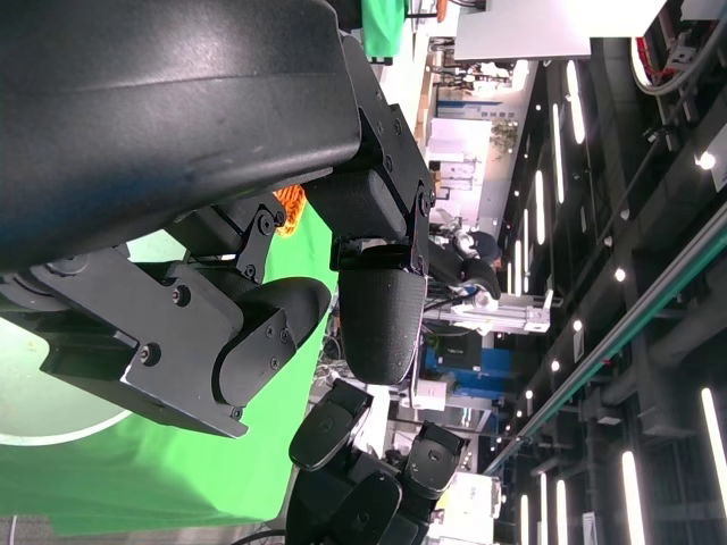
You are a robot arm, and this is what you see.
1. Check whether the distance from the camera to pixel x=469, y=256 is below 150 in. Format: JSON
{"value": true}
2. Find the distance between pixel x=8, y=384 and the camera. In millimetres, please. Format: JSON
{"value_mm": 252}
